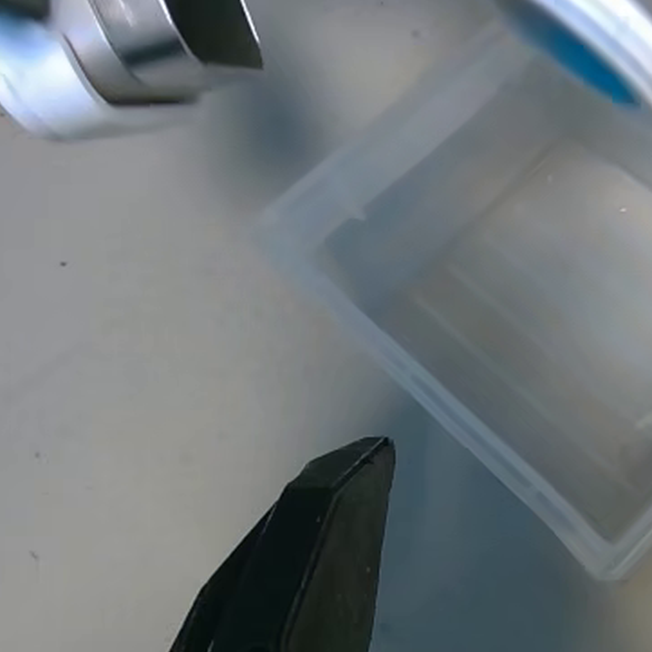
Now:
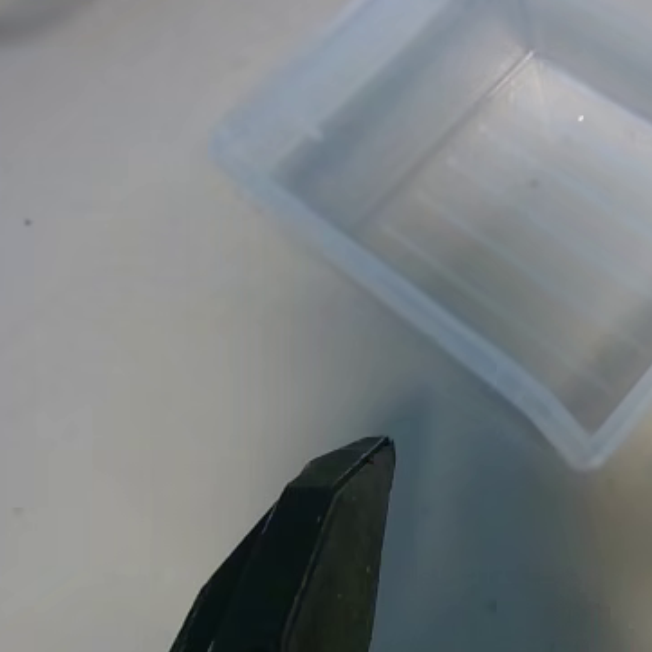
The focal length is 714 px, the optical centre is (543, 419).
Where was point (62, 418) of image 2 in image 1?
[81, 465]
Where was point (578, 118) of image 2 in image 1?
[615, 206]
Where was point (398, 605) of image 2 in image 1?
out of view
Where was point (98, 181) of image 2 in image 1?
[134, 225]
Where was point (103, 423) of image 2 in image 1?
[123, 474]
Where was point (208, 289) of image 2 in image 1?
[237, 346]
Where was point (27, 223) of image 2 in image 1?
[61, 261]
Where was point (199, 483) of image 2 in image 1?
[215, 545]
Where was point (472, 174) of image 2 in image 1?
[507, 253]
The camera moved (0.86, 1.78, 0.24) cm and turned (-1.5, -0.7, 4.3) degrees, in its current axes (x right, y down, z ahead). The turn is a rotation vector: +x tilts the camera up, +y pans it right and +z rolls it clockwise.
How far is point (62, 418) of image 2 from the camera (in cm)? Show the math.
Same point in image 1: (81, 465)
Lens distortion: too large to triangulate
Depth ~ 19.7 cm
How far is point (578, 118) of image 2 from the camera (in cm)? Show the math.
Same point in image 1: (615, 206)
Lens distortion: small
Corrected for the turn = (615, 206) rotated by (1.5, 0.7, -4.3) degrees = (607, 180)
Disparity in y = 180 - 118 = 62 px
Pixels from centre = 180 - 419 = -239 px
Depth = (focal length * move down - pixels from centre * move ahead) / disparity = (714 * 1.78 - (-239) * 0.24) / 62 = (1270.92 - (-57.36)) / 62 = 1328.28 / 62 = 21.4 cm
